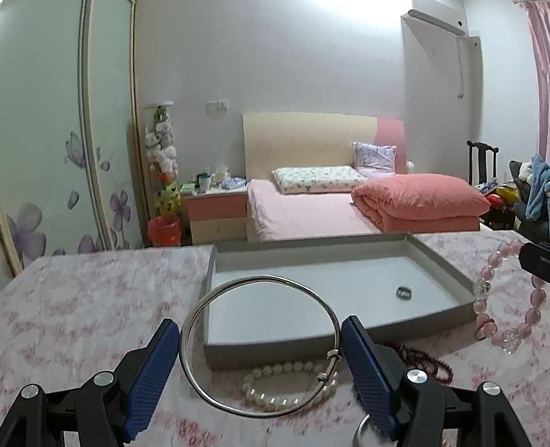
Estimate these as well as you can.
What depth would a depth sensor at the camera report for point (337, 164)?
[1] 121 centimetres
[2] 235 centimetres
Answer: [2]
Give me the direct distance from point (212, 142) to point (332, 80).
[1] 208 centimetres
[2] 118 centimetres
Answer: [2]
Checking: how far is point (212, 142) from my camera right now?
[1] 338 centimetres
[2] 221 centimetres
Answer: [2]
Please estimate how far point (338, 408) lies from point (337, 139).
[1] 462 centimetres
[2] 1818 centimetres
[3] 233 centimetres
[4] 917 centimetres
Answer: [3]
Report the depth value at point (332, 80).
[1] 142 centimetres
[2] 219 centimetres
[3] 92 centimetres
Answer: [2]
